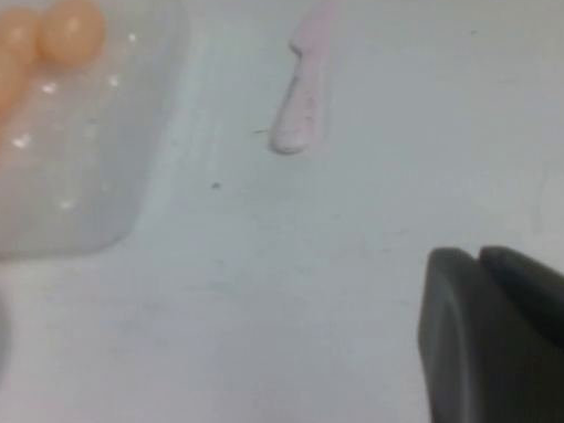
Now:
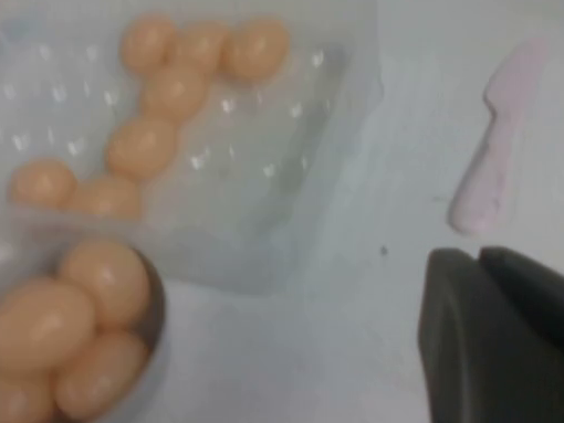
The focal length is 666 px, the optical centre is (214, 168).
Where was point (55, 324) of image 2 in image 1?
out of view
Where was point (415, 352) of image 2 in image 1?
[242, 257]
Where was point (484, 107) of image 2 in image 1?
[291, 53]
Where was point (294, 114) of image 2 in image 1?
[114, 83]
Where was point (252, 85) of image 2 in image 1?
[74, 69]
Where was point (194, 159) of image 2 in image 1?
[17, 140]
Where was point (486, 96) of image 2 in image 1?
[291, 44]
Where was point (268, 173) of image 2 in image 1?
[89, 135]
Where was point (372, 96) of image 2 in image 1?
[190, 61]
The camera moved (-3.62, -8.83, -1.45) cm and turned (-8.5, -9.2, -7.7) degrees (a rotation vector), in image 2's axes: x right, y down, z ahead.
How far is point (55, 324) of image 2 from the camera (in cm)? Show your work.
Same point in image 1: out of view, so can't triangulate
Depth: about 31.7 cm
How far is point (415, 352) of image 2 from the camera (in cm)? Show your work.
Same point in image 1: (242, 257)
Lens distortion: small
Without the rotation = (242, 257) rotated by (8.5, 9.2, 7.7) degrees = (344, 169)
Disparity in y = 169 - 352 = -183 px
Pixels from centre = 169 - 168 = 1 px
Depth = (focal length * move down - pixels from centre * move ahead) / disparity = (666 * (-8.83) - 1 * (-1.45)) / (-183) = (-5880.78 - (-1.45)) / (-183) = -5879.33 / (-183) = 32.1 cm
